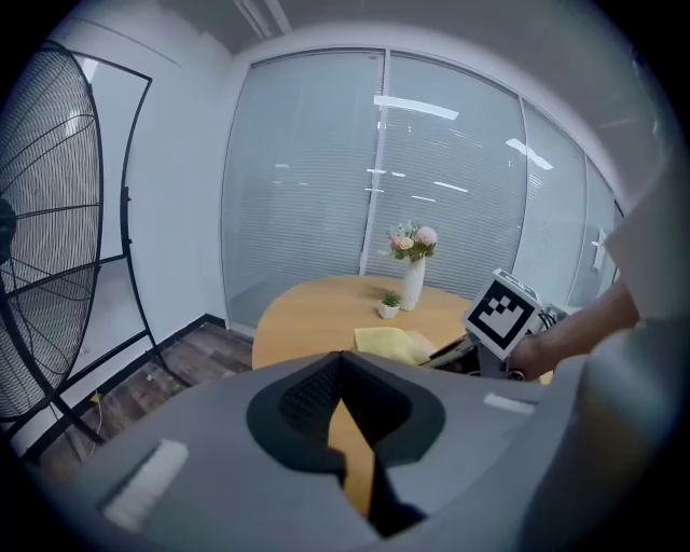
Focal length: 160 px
From the camera's point of view, is the point at [486, 327] more than 7 centimetres away? Yes.
From the camera's point of view, is the point at [458, 218] more than 40 centimetres away? Yes.
From the camera's point of view, is the point at [343, 417] more than 8.3 centimetres away? Yes.
From the camera's point of view, is the point at [207, 315] more than 90 centimetres away? Yes.
From the camera's point of view, is the point at [244, 276] more than 200 centimetres away? No.
From the camera's point of view, is the point at [468, 327] more than 6 centimetres away? Yes.
Depth estimate for the point at [466, 188], please. Use cm. 78.2 centimetres.
